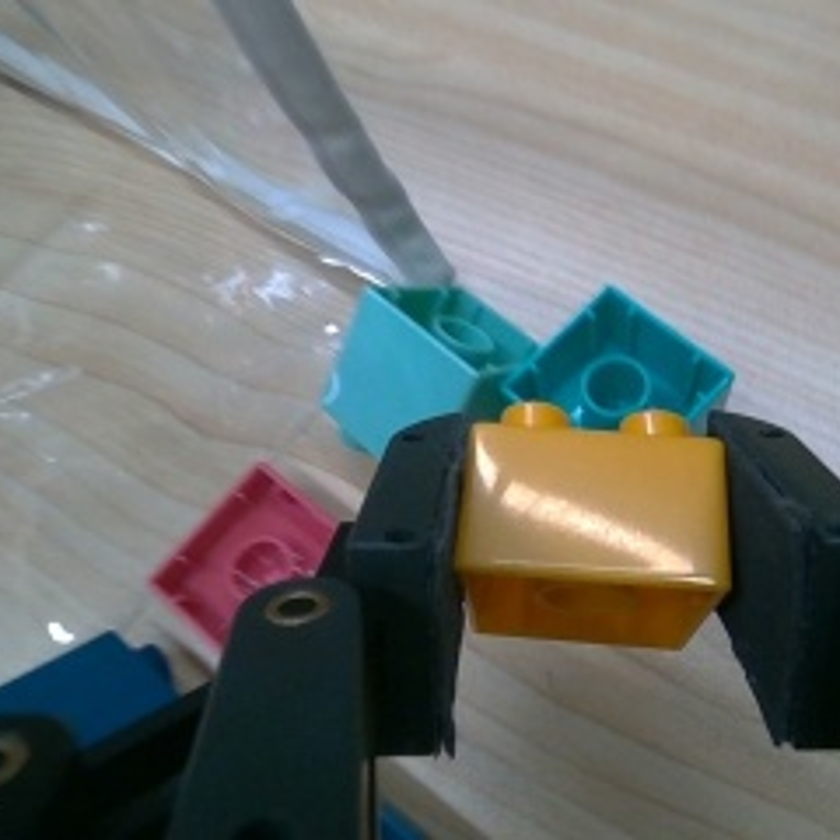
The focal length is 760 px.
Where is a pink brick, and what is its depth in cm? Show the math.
Location: (243, 554)
Edge pixels: (185, 617), (306, 496)
Apparent size = √((306 - 185)² + (617 - 496)²) = 171 px
Real size ≈ 3.2 cm
Distance = focal length × real size / apparent size = 760 × 3.2 / 171 = 14.2 cm
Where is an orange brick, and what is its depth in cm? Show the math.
Location: (593, 526)
Edge pixels: (588, 641), (601, 431)
Apparent size = √((601 - 588)² + (641 - 431)²) = 210 px
Real size ≈ 2.6 cm
Distance = focal length × real size / apparent size = 760 × 2.6 / 210 = 9.4 cm
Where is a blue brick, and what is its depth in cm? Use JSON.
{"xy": [68, 691], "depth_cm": 12.9}
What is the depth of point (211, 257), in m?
0.194
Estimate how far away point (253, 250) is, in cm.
19.3
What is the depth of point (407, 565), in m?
0.071
